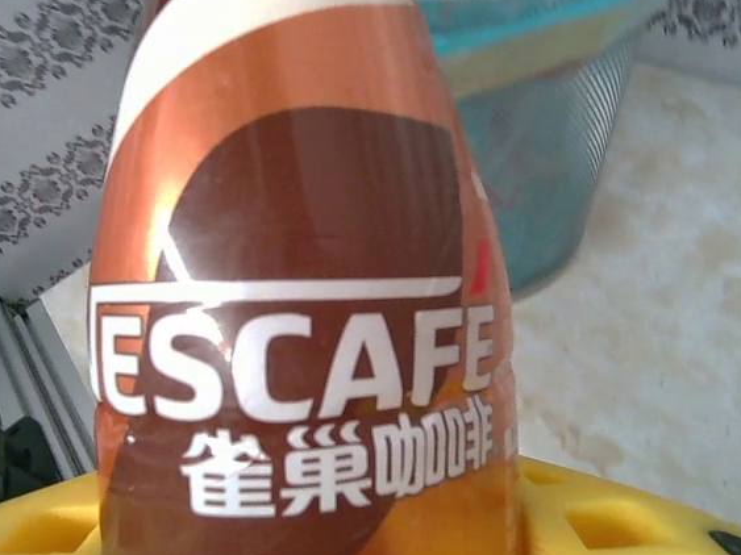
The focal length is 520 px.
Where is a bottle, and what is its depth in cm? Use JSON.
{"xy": [302, 376], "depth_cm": 5.3}
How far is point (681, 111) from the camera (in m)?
0.538
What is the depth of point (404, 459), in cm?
5.5
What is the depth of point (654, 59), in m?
0.589
